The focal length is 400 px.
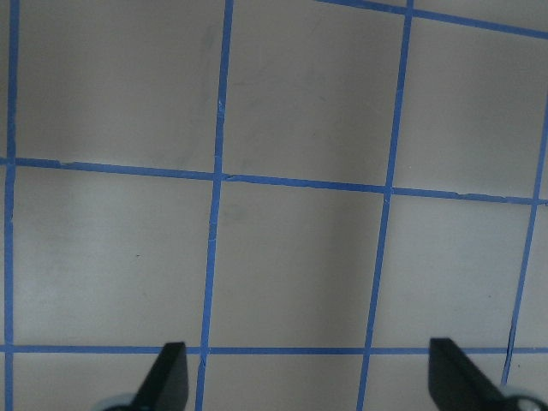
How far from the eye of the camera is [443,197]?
561mm

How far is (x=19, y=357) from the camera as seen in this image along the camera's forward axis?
497 mm

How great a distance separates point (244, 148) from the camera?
50.8 cm

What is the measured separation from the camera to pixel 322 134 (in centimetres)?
52.2

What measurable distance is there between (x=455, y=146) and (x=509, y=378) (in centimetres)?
37.7

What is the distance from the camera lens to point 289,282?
54.1 cm

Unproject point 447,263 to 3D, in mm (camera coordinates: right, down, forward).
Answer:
(244, 88, 575)

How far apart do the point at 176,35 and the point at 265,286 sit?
0.337 metres

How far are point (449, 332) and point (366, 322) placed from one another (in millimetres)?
133

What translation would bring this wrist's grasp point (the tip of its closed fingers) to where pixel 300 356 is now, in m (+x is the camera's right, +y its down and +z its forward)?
(0.019, 0.157, 0.398)

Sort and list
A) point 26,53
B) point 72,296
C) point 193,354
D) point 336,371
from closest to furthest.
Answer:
point 26,53, point 72,296, point 193,354, point 336,371

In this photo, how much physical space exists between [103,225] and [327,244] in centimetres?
29.1

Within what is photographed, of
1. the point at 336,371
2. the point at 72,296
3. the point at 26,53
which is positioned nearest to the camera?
the point at 26,53

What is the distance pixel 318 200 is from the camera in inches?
20.95

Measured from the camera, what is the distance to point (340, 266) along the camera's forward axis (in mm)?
550

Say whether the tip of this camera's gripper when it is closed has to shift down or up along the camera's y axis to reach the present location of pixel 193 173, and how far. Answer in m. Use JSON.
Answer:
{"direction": "up", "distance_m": 0.097}

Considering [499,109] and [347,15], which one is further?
[499,109]

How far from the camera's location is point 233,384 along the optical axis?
0.548m

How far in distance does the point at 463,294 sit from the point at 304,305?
241mm

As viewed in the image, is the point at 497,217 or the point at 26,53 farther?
the point at 497,217

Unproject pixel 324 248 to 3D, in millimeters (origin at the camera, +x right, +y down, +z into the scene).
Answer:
(61, 63, 542)

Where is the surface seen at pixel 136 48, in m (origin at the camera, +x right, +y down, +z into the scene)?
(-0.170, -0.184, 0.472)

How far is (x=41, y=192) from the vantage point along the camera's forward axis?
476mm

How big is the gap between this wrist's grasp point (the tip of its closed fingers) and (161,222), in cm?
38.1

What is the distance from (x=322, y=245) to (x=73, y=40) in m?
0.397

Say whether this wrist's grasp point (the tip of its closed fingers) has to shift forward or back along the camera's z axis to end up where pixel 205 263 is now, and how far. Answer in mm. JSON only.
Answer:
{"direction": "forward", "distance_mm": 359}

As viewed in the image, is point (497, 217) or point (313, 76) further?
point (497, 217)
